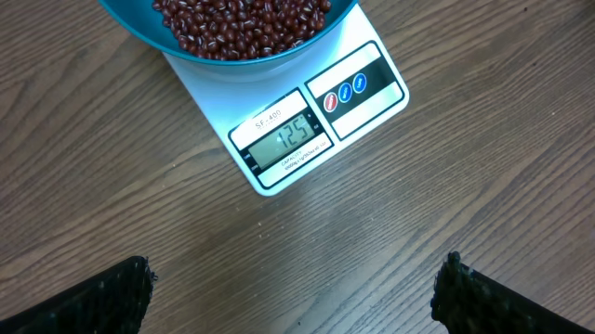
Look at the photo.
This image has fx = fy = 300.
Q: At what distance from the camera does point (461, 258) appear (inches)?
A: 11 inches
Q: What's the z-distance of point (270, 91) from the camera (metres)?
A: 0.24 metres
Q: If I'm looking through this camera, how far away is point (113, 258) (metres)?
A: 0.25 metres
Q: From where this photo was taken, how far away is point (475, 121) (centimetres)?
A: 27 centimetres
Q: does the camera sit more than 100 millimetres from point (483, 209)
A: yes
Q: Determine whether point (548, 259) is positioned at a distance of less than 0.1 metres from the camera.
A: no
